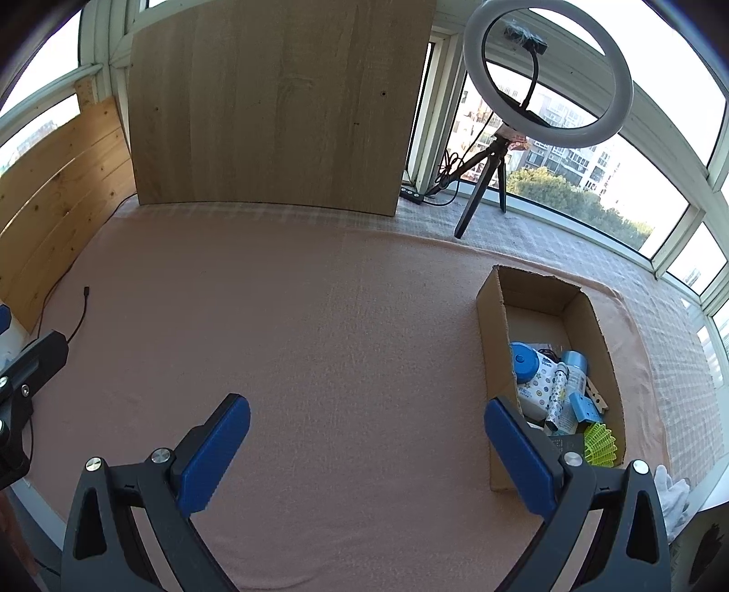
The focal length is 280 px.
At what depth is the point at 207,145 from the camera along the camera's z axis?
0.37 meters

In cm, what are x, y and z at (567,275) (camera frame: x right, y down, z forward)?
(39.4, -7.9, 44.5)

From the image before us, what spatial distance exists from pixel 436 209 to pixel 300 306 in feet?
1.09

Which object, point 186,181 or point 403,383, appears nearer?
point 403,383

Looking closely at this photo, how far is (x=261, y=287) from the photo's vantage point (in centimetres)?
34.1

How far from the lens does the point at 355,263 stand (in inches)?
15.10

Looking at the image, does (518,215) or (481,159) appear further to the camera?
(518,215)

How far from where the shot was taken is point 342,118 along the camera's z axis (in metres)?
0.35

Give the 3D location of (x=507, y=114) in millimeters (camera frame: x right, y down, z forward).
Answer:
(225, -320, 320)

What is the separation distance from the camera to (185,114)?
0.32 metres

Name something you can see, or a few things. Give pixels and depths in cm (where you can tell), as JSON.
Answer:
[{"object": "yellow-green shuttlecock", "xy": [601, 443]}, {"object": "blue-capped bottle", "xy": [575, 380], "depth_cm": 27.0}]

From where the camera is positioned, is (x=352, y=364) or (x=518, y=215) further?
(x=518, y=215)

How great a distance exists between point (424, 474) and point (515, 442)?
0.634 feet

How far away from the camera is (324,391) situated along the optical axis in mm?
275

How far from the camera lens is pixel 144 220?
40.8cm

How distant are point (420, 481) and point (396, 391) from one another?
0.10 metres

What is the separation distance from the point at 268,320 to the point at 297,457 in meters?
0.16

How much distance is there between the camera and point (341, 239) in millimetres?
411
